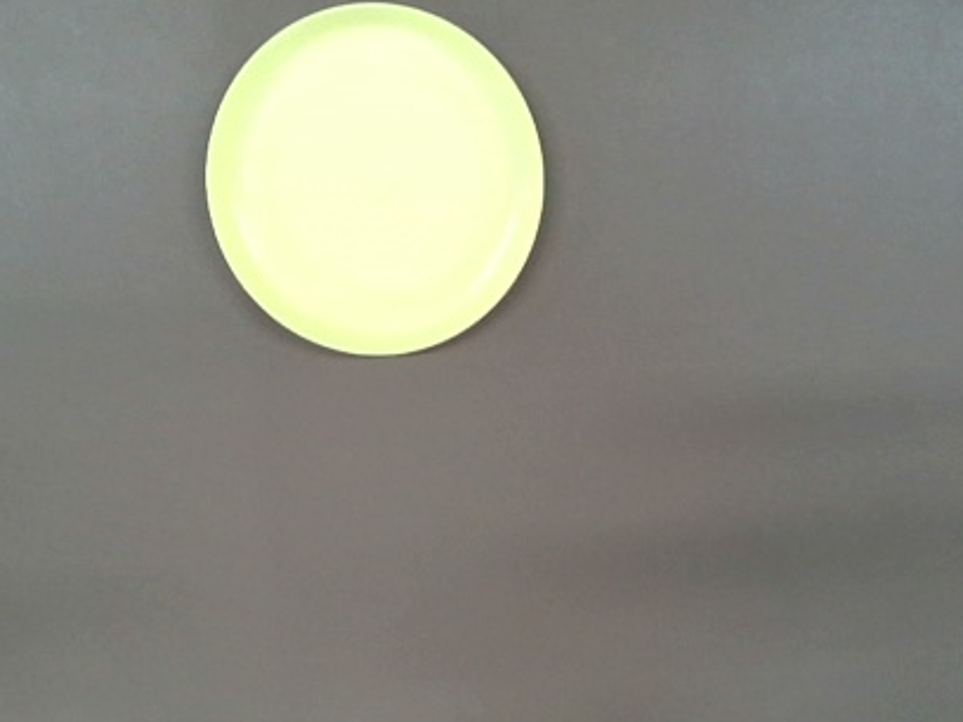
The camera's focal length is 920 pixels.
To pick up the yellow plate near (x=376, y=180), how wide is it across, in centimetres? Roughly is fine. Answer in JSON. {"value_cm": 19}
